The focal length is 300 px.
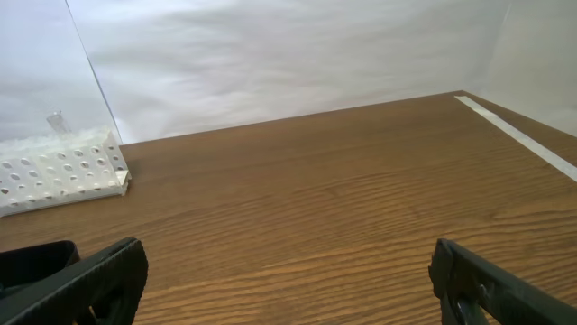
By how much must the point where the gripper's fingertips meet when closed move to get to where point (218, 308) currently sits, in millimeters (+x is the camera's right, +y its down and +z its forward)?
(-65, 104, 178)

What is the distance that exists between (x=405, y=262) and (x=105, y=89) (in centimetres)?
57.6

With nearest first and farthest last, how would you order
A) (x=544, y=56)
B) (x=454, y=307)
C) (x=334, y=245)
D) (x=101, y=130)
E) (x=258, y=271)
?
(x=454, y=307) → (x=258, y=271) → (x=334, y=245) → (x=101, y=130) → (x=544, y=56)

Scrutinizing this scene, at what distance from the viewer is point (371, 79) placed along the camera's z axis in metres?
0.646

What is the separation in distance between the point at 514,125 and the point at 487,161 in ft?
0.512

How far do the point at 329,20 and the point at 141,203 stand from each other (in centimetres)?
46.5

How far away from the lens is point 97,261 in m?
0.081

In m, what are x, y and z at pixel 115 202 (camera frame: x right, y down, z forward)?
(-0.254, 0.055, 0.437)

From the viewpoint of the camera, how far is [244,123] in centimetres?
63.9

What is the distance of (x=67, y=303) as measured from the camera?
0.219 ft

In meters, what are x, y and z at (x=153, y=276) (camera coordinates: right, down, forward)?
(-0.143, 0.119, 0.315)

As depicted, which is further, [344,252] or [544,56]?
[544,56]

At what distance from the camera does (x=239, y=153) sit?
531mm

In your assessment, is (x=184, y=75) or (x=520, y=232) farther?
(x=184, y=75)

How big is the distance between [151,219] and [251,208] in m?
0.136

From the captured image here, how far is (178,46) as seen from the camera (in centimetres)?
53.8

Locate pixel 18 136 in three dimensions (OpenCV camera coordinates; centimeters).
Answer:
(-50.8, -5.4, 55.4)

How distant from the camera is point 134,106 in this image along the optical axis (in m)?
0.575

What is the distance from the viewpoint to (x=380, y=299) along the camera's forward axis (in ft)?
0.887

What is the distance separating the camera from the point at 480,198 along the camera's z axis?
1.242ft

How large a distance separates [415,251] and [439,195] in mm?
112

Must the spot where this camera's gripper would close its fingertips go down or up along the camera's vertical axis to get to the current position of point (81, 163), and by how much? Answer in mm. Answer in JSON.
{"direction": "up", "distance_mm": 33}

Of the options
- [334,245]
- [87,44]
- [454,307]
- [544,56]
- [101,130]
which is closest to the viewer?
[454,307]

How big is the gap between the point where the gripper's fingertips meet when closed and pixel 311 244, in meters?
0.245

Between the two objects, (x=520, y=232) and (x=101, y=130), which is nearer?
(x=520, y=232)

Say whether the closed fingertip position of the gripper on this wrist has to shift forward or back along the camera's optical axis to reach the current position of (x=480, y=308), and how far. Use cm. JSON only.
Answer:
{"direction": "back", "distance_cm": 2.4}

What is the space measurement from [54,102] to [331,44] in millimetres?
535
